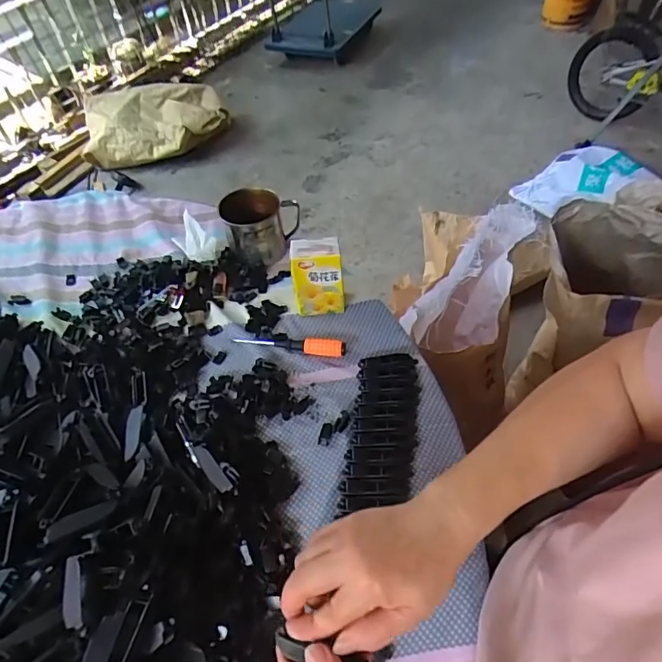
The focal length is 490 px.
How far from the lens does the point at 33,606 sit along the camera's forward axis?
16.50 inches

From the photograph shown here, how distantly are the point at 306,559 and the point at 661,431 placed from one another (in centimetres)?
27.5

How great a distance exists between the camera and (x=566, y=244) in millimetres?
1216

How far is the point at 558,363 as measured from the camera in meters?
0.997

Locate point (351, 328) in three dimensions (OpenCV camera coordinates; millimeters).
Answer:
(30, -3, 690)

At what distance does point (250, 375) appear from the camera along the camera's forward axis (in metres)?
0.634

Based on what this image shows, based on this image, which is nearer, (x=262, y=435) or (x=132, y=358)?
(x=262, y=435)

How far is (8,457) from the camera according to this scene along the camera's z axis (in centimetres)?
56.7

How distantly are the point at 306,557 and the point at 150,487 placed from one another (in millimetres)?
241

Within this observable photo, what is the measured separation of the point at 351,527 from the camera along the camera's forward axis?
33.4cm

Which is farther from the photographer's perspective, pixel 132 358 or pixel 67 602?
pixel 132 358

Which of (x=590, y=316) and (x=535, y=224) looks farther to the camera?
(x=535, y=224)

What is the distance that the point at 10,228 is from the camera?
87.4cm

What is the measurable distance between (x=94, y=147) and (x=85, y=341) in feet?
7.303

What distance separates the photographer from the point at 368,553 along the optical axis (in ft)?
1.021

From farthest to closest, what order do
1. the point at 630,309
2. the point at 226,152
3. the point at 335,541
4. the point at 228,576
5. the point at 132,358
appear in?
the point at 226,152
the point at 630,309
the point at 132,358
the point at 228,576
the point at 335,541

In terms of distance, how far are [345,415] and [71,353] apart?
0.393 meters

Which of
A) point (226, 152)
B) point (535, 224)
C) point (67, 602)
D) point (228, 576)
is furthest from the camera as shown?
point (226, 152)

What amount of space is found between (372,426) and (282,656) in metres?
0.276

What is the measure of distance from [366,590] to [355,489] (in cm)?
22.7

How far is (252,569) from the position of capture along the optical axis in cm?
48.1

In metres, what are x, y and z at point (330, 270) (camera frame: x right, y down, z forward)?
(0.000, -0.080, 0.640)

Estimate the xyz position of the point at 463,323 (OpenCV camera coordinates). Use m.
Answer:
(0.329, -0.019, 1.211)
